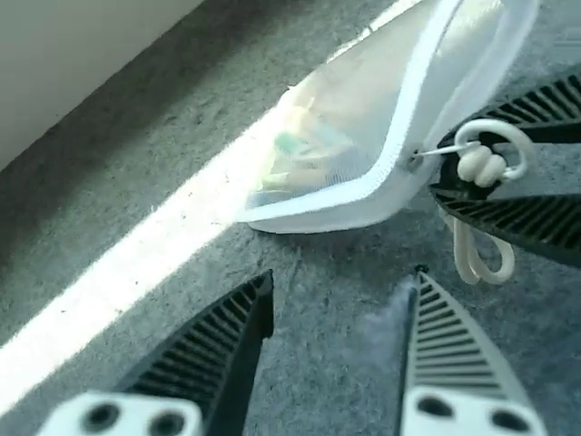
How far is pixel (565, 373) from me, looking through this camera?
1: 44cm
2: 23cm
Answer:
2
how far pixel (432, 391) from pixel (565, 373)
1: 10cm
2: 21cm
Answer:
2
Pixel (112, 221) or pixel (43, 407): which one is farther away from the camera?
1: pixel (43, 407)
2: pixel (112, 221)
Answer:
2
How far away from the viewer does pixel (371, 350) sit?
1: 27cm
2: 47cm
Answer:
1
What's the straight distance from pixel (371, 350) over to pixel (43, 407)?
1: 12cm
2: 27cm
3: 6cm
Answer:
2
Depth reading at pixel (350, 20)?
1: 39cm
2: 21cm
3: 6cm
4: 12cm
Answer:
1
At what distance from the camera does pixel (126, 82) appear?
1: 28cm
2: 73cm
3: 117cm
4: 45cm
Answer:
4
